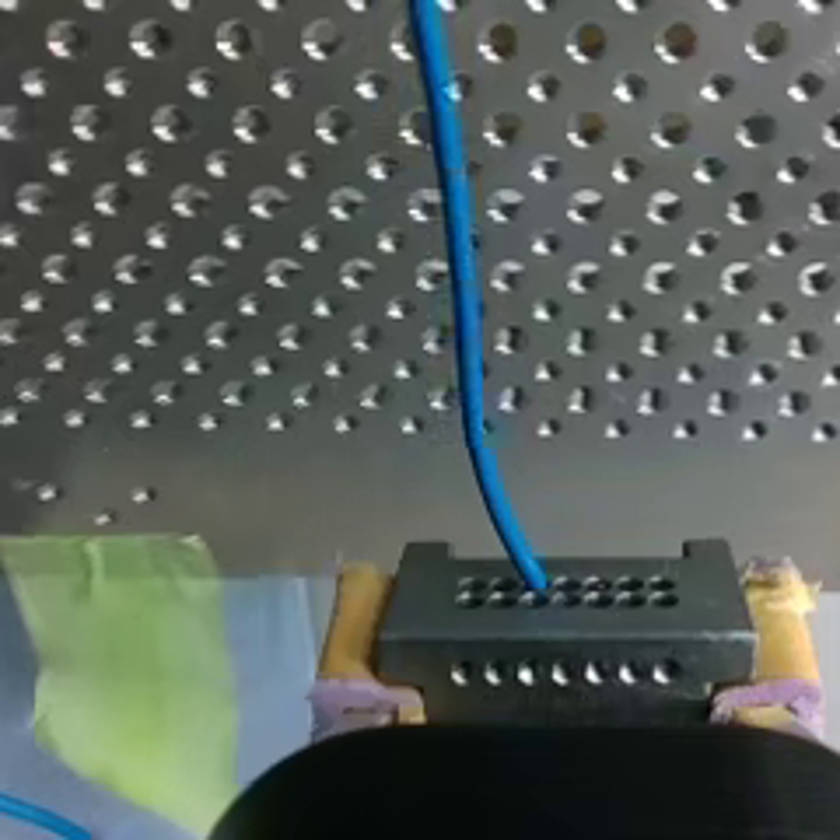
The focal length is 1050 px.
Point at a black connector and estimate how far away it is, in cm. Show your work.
Position in the image: (565, 638)
Endpoints: (379, 630), (750, 630)
Apparent span = 750 − 379 = 371 px
Real span ≈ 3.9 cm
Depth = focal length × real span ÷ apparent span = 1050 × 3.9 ÷ 371 = 11.0 cm
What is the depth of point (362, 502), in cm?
32.9
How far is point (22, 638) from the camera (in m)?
0.41
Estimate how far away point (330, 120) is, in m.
0.25
